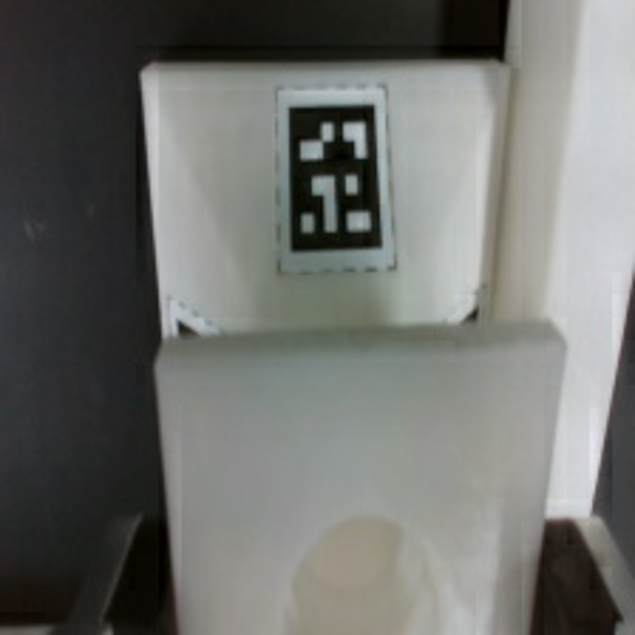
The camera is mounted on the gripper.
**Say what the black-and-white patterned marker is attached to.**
The marker is on a pale, flat-faced panel.

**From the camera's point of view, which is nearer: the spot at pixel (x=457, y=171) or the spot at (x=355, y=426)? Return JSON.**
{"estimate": "spot at (x=355, y=426)"}

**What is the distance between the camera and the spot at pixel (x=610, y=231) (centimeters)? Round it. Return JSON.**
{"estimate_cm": 10}

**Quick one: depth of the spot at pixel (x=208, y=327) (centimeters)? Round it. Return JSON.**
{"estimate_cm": 9}

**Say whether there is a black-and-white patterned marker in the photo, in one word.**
Yes

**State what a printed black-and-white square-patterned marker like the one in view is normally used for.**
It is normally used to let a camera identify something or work out its position and orientation.

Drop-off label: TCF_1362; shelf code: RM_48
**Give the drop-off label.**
The drop-off label is TCF_1362.

